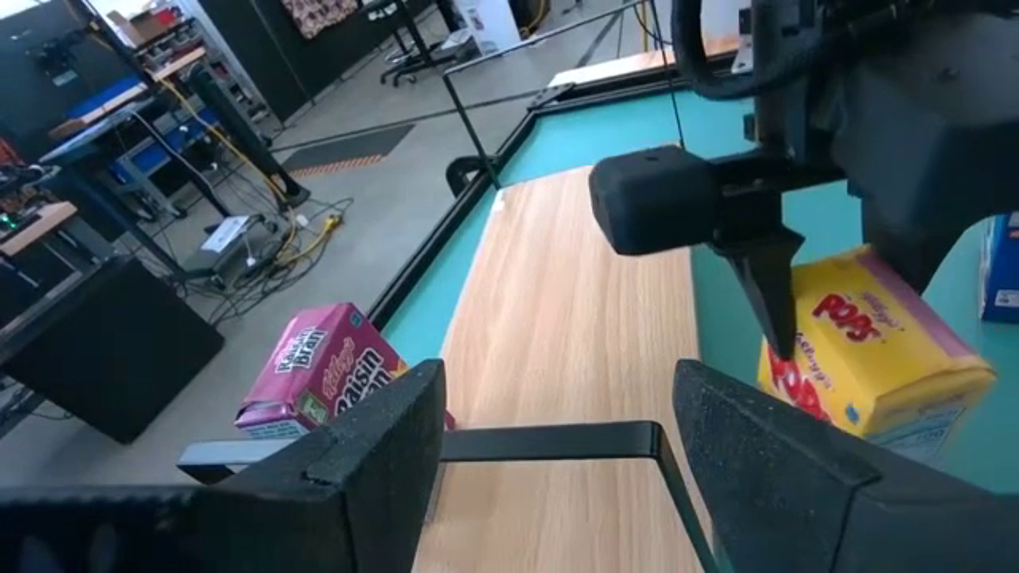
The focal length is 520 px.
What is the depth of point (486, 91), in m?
3.73
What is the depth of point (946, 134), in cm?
12.2
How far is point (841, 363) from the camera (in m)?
0.19
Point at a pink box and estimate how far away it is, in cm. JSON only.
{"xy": [335, 360], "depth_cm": 25.9}
